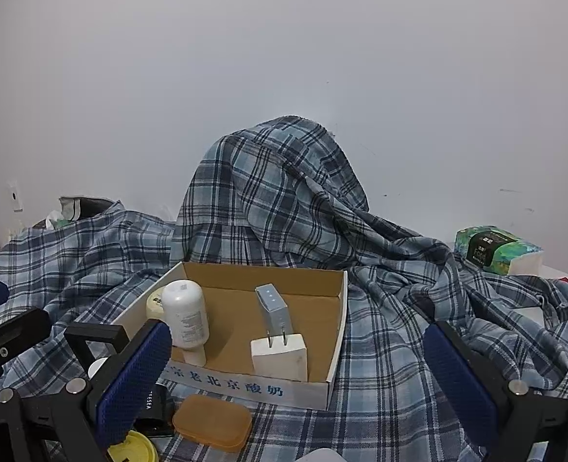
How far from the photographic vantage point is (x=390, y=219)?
21.06 inches

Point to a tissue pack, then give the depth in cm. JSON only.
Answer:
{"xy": [497, 251], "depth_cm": 36.1}

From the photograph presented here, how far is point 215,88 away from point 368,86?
0.28 metres

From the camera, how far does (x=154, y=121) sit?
1.818ft

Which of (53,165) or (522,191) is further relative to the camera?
(53,165)

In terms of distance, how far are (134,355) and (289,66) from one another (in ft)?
1.70

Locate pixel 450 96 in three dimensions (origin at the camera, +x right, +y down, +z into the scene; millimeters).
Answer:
(295, -243, 434)

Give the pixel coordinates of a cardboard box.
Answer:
[338,339]

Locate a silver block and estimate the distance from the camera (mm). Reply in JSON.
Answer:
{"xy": [272, 311], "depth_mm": 263}

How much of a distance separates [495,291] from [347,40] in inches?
18.23

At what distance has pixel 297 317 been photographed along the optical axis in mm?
352

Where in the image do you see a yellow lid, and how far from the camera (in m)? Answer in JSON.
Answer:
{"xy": [133, 452], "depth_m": 0.166}

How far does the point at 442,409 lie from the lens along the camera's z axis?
7.10 inches

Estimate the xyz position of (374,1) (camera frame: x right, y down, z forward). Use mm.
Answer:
(156, -409, 398)

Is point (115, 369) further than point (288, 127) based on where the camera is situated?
No

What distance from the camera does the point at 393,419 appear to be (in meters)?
0.20

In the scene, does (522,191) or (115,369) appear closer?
(115,369)

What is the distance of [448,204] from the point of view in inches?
19.77

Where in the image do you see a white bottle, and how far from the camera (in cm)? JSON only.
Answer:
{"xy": [185, 312], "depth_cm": 24.4}

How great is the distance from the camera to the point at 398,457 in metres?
0.16

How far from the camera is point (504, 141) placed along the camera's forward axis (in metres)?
0.43

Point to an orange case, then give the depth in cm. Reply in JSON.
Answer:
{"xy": [213, 420], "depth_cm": 19.7}

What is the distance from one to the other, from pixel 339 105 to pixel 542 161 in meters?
0.43
